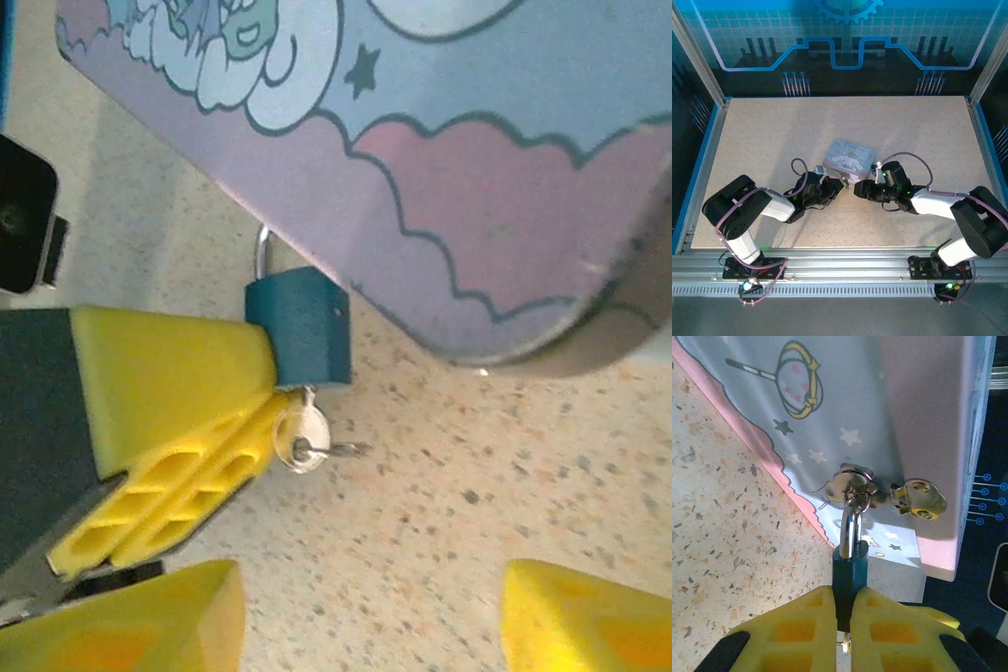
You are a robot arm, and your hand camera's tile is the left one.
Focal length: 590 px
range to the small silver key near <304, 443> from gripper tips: 3.8 centimeters.
